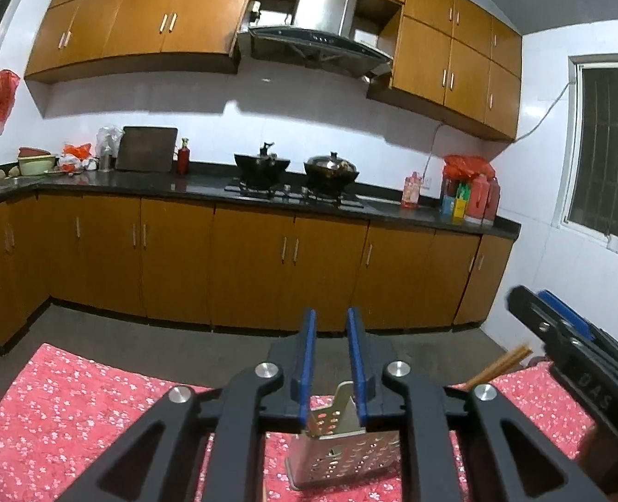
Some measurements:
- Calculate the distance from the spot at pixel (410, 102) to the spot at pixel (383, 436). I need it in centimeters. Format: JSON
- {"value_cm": 187.9}
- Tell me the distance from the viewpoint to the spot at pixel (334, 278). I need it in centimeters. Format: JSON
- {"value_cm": 147.8}
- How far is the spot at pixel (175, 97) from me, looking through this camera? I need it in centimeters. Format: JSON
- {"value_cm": 151.5}
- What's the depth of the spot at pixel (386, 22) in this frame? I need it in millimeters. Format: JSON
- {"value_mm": 1426}
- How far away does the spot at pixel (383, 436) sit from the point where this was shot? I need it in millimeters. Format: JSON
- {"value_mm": 228}
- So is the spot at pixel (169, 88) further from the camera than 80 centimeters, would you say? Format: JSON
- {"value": true}
